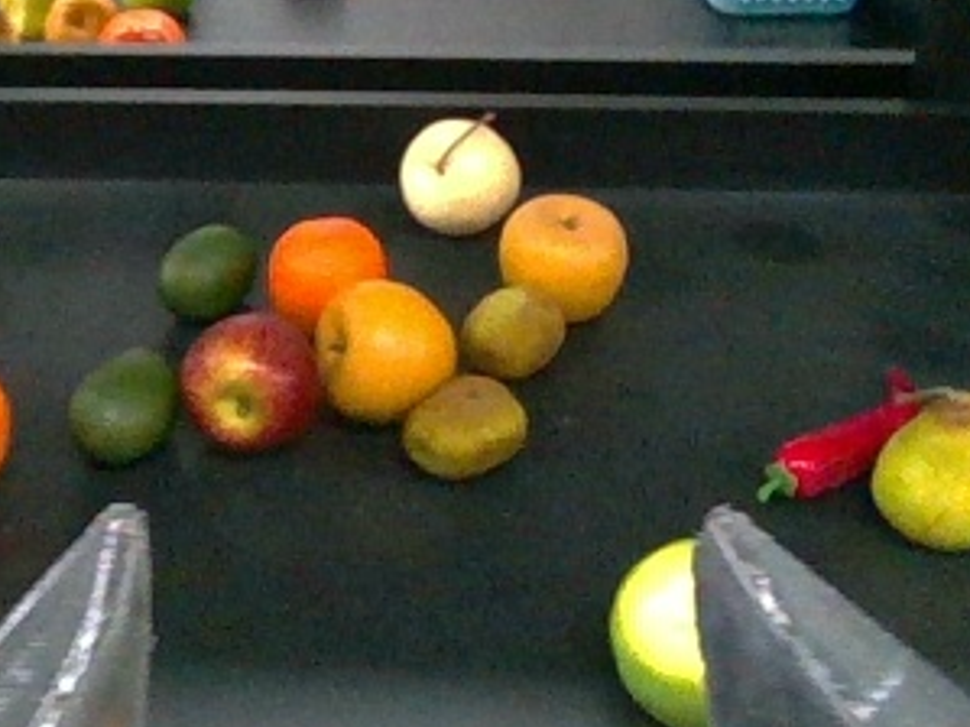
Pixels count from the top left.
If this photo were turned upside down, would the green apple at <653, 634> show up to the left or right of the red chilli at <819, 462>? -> right
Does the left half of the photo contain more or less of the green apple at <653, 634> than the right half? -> less
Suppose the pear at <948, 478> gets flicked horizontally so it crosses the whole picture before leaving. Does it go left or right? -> left
